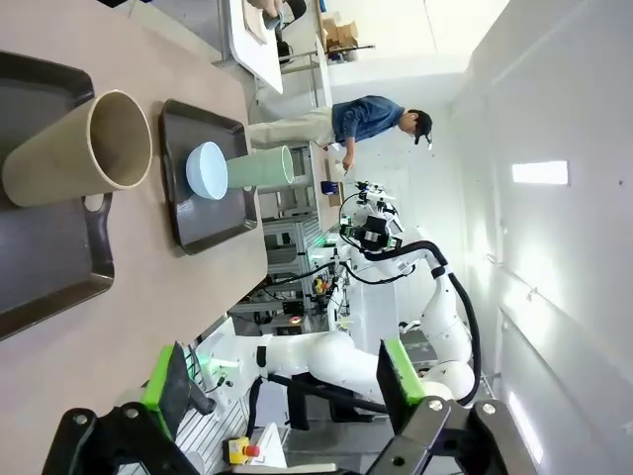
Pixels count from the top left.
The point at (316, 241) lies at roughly 2.590 m from the camera.
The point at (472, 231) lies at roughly 4.177 m from the camera.
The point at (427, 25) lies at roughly 3.328 m from the camera.
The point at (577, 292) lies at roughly 1.998 m from the camera.
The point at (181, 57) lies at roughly 0.656 m from the camera.
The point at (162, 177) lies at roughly 0.588 m from the camera.
